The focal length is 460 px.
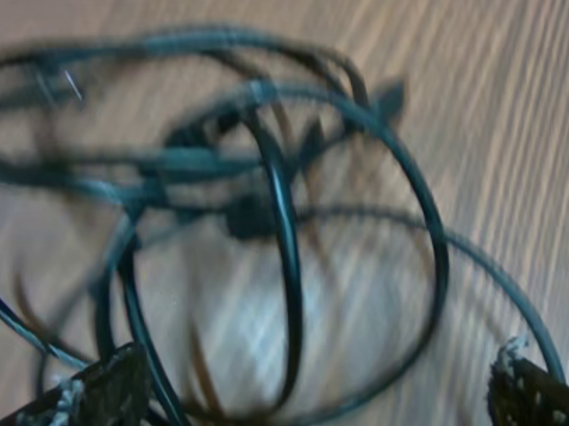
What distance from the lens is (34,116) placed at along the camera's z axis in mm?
227

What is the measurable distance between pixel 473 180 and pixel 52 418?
171 mm

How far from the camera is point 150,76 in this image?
0.226 metres

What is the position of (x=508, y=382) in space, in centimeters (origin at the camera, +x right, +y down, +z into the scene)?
(4.3, 3.2, 8.3)

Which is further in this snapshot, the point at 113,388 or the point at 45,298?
the point at 45,298

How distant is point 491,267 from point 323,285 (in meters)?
0.068

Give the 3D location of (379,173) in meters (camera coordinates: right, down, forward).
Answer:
(0.042, -0.017, 0.194)

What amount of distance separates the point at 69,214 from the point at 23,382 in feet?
0.227

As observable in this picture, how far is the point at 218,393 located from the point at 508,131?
0.534 feet

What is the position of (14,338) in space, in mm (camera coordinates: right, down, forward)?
(-108, 51, 193)

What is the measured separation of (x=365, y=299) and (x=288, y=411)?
51 mm

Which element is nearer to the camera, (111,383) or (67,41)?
(111,383)

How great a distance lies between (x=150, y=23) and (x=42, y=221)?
11.1cm

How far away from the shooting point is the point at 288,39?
222 mm

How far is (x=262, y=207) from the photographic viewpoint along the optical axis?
191 millimetres

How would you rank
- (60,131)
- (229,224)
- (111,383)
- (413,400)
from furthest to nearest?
(60,131), (229,224), (413,400), (111,383)

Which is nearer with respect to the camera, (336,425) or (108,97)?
(336,425)

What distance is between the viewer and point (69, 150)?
21.8 cm

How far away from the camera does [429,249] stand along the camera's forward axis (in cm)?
18.1

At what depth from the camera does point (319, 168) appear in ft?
0.652

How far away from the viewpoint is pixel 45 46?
0.785 feet

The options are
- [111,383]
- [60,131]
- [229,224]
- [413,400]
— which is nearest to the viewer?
[111,383]

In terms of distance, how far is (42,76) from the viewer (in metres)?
0.234
